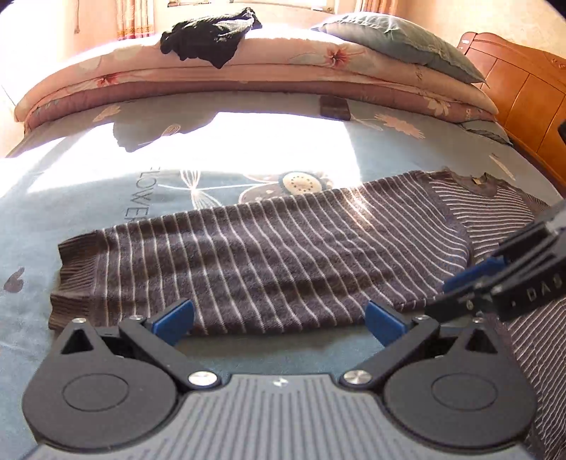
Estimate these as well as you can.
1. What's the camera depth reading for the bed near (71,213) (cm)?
It's 26.2 cm away.
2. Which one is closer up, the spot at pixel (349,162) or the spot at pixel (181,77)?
The closer one is the spot at pixel (349,162).
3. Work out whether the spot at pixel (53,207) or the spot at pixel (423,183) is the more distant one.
The spot at pixel (423,183) is deeper.
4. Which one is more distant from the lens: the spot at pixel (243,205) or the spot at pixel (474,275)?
The spot at pixel (243,205) is the more distant one.
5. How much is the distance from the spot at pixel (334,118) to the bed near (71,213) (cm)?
Straight line: 56.2 cm.
